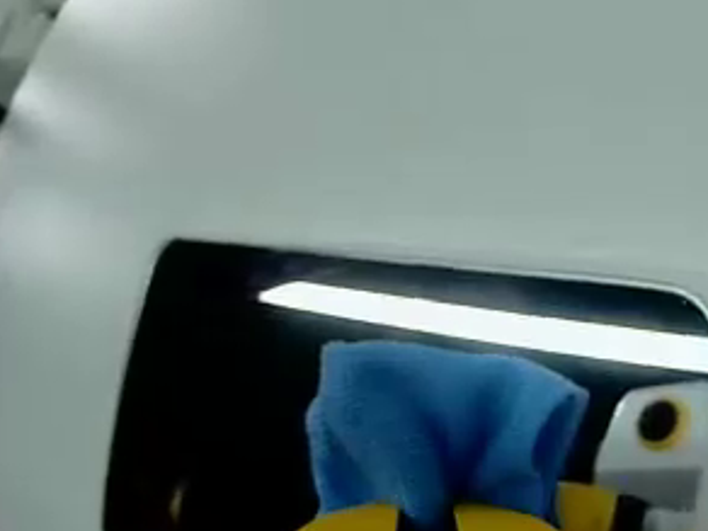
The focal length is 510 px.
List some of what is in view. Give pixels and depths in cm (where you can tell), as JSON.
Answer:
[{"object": "cleaning cloth", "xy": [435, 423], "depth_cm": 10.7}, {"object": "white table", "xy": [571, 18], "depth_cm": 15.5}, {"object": "mirror", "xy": [207, 406]}]

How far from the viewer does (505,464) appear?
0.103 meters

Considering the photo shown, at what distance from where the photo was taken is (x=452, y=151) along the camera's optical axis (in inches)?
6.53

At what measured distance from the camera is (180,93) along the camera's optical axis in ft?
0.934

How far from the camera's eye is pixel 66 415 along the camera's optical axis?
0.859 ft

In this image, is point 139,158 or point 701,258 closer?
point 701,258

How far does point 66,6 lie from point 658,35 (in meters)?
0.820

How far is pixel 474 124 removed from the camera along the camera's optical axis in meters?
0.164

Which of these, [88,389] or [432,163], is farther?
[88,389]

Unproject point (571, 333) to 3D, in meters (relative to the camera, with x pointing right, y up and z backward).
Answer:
(0.056, -0.018, -0.123)

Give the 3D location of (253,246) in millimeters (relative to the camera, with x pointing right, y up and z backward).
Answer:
(-39, 8, -198)

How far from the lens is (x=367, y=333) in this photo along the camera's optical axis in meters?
0.157

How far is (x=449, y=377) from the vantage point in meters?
0.113

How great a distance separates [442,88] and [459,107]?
1.2cm

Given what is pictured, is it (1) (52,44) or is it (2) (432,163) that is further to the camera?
(1) (52,44)

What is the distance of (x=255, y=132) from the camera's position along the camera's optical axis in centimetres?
22.8

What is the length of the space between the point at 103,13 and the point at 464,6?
46.9 centimetres

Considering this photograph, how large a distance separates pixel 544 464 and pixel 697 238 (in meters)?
0.073
